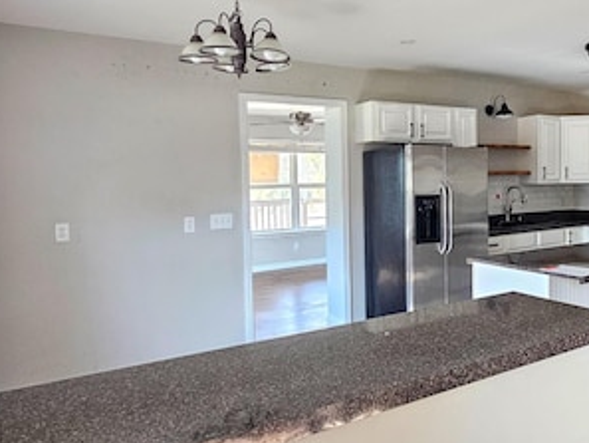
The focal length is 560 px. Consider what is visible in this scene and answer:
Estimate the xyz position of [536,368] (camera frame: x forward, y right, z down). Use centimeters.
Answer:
(113, 53, 32)

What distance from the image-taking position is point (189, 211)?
4512mm

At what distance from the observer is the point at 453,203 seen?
474 cm

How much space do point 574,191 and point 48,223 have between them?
536 centimetres

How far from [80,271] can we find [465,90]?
376cm

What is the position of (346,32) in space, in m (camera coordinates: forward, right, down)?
(3.88, 0.39, -1.32)

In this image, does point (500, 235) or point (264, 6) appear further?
point (500, 235)

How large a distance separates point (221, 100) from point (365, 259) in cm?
184

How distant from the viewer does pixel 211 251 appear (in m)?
4.60

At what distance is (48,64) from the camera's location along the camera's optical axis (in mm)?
4138

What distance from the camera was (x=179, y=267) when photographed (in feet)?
14.8

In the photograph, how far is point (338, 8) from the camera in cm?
336

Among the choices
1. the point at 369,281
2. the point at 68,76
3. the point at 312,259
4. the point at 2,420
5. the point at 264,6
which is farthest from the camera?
the point at 312,259

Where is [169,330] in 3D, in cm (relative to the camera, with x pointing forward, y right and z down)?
(450, -87, 81)

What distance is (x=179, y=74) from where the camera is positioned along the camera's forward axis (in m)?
4.42

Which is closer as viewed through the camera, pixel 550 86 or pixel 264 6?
pixel 264 6

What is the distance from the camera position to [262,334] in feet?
18.3

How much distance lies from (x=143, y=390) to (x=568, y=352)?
0.86 meters

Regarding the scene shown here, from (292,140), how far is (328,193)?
4.12 meters

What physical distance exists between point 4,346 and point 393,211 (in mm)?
2866

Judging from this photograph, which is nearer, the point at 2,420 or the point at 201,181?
the point at 2,420

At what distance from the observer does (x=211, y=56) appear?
8.57 feet

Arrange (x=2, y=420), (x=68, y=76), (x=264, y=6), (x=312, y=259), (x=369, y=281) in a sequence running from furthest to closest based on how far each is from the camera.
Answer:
(x=312, y=259), (x=369, y=281), (x=68, y=76), (x=264, y=6), (x=2, y=420)
